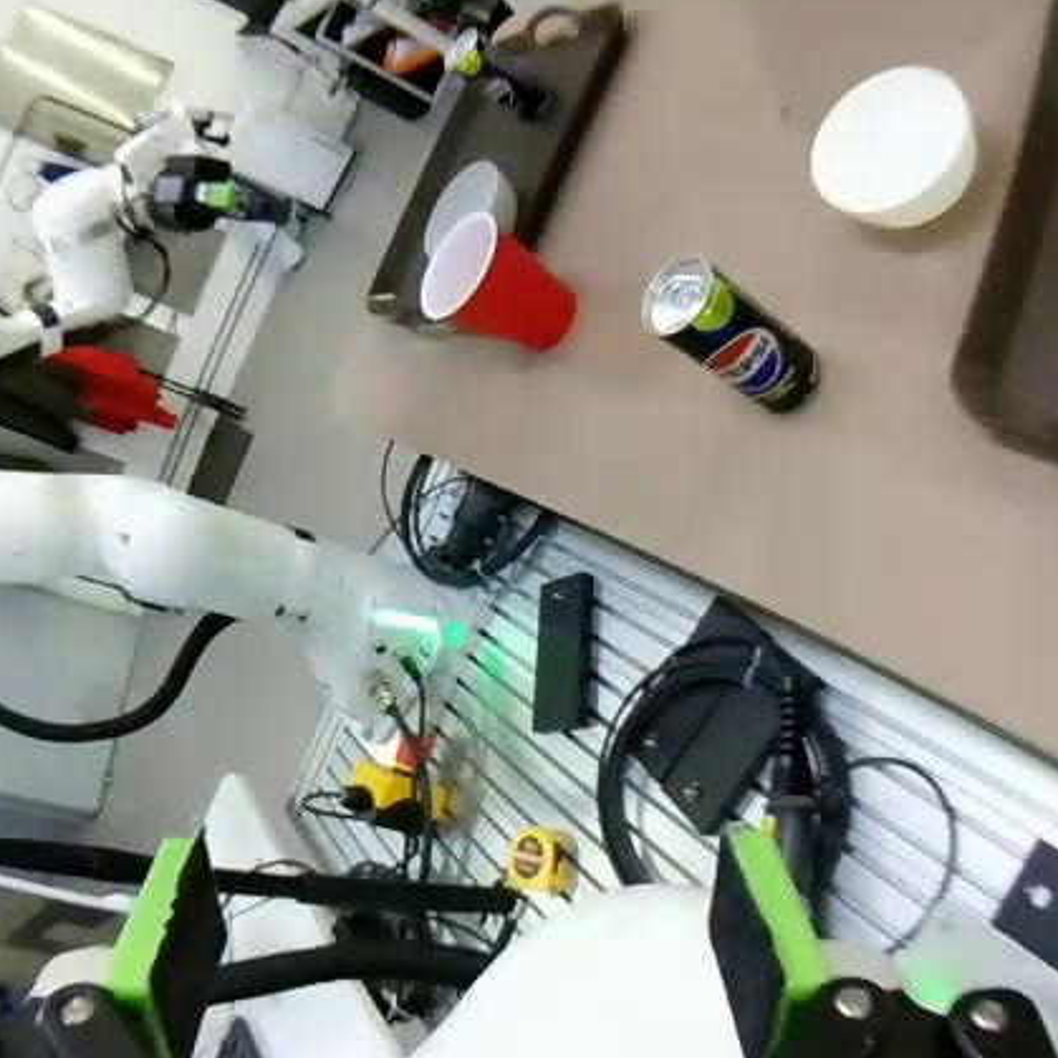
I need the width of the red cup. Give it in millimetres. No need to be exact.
About 87 mm.
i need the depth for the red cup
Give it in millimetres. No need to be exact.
About 721 mm.
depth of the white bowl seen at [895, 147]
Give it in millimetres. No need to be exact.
About 450 mm.
